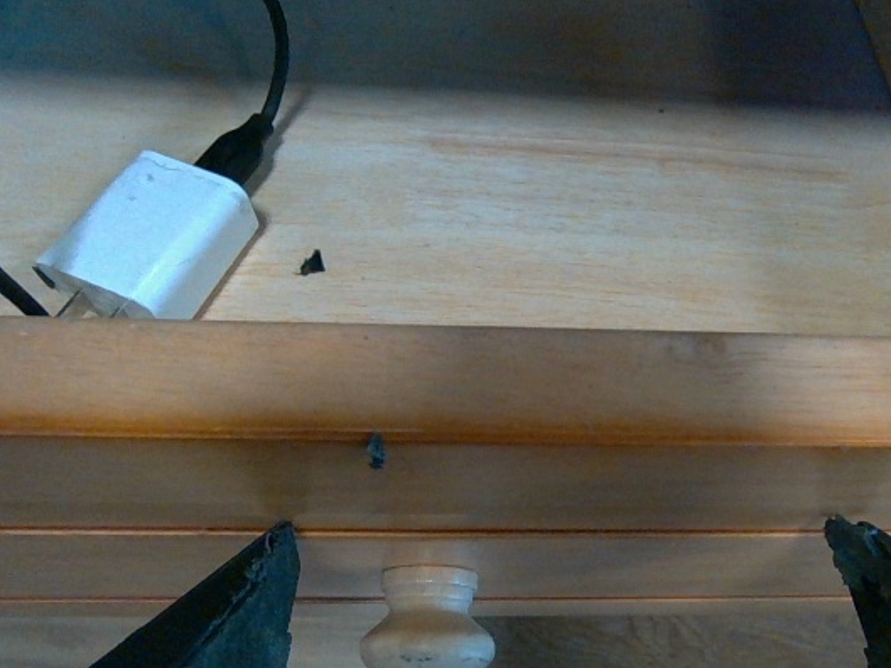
What's the distance between the gripper's fingertips and the charger @ <152, 248>? Answer: Roughly 0.137 meters
